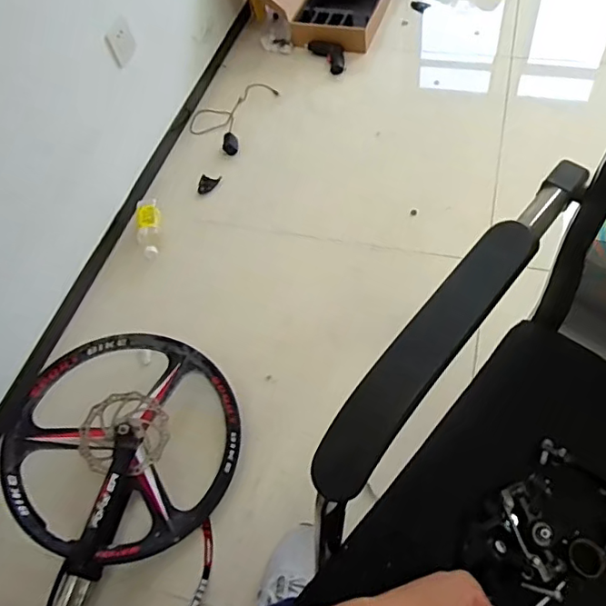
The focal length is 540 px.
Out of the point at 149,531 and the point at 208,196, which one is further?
the point at 208,196

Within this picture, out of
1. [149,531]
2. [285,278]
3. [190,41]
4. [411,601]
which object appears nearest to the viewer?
[411,601]

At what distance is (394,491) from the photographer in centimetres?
57.0

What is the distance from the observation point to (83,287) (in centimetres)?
129.2

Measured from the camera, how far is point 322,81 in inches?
64.54

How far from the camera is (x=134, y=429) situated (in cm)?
99.6

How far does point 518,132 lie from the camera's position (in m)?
1.420

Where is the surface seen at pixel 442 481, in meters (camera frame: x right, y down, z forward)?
(0.148, 0.187, 0.569)

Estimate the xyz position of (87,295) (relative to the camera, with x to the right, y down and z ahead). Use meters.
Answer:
(-0.498, -0.019, 1.288)

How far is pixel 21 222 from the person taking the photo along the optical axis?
3.661ft

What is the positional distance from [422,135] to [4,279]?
1073 mm

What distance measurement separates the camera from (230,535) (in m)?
0.979

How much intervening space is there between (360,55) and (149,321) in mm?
1115

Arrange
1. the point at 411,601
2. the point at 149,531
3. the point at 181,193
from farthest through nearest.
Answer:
the point at 181,193 → the point at 149,531 → the point at 411,601

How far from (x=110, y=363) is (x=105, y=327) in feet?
0.456

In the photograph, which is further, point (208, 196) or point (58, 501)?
point (208, 196)

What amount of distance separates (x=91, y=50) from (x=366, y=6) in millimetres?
1005

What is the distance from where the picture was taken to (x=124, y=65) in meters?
1.357

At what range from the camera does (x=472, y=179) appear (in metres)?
1.322

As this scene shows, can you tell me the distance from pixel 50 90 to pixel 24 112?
91mm

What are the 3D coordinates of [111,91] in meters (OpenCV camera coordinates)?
(-0.471, -0.524, 1.335)

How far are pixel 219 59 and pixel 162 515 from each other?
140.3 cm

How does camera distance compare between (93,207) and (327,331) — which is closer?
(327,331)
